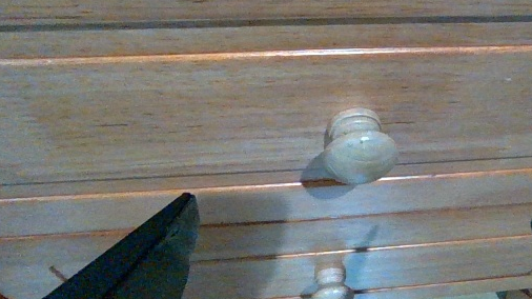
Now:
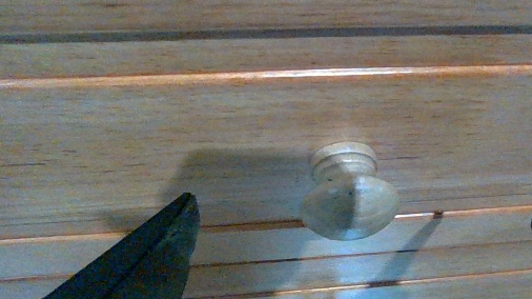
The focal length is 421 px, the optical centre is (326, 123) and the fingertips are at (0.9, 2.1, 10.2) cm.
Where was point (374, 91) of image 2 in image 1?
[379, 66]
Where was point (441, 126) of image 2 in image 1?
[429, 95]
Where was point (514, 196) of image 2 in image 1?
[492, 160]
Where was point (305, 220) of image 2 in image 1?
[324, 172]
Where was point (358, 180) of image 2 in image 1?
[367, 133]
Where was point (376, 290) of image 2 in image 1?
[379, 254]
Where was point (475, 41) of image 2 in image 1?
[453, 28]
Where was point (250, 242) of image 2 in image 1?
[275, 201]
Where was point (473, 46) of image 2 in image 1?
[452, 32]
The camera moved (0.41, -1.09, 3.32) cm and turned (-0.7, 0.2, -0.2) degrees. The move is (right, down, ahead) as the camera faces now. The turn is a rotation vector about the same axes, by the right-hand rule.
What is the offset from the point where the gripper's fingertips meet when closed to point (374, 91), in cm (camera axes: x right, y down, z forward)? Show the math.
Match in image 1: (379, 66)
Lens distortion: small
With the camera's turn undone = (379, 66) rotated by (0.7, -0.2, 0.2) degrees = (378, 61)
Shift in y = 61 - 91 = -30 px
Pixels from centre = 61 - 123 = -62 px
Depth = (focal length * move down - pixels from centre * move ahead) / shift = (421 * (-1.09) - (-62) * 3.32) / (-30) = (-458.89 - (-205.84)) / (-30) = -253.05 / (-30) = 8.4 cm
Right of the camera = (x - centre x) * depth / focal length = (374 - 326) * 8.4 / 421 = 1.0 cm
Down from the camera = (y - centre y) * depth / focal length = (91 - 123) * 8.4 / 421 = -0.6 cm
From the fingertips = (right, down, depth) - fingertips = (1.0, -0.6, 8.4) - (0.9, 2.1, 10.2) = (0.1, -2.7, -1.8) cm
If I closed now, would that point be between the fingertips? no
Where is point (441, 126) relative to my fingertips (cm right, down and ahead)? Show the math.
Match in image 1: (429, 95)
Lens distortion: small
With the camera's turn undone = (429, 95) rotated by (0.7, -0.2, 0.2) degrees = (428, 90)
Shift in y = 90 - 126 = -36 px
Pixels from centre = 90 - 123 = -33 px
Depth = (focal length * move down - pixels from centre * move ahead) / shift = (421 * (-1.09) - (-33) * 3.32) / (-36) = (-458.89 - (-109.56)) / (-36) = -349.33 / (-36) = 9.7 cm
Right of the camera = (x - centre x) * depth / focal length = (441 - 326) * 9.7 / 421 = 2.6 cm
Down from the camera = (y - centre y) * depth / focal length = (126 - 123) * 9.7 / 421 = 0.1 cm
From the fingertips = (right, down, depth) - fingertips = (2.6, 0.1, 9.7) - (0.9, 2.1, 10.2) = (1.7, -2.0, -0.5) cm
If I closed now, would that point be between the fingertips? no
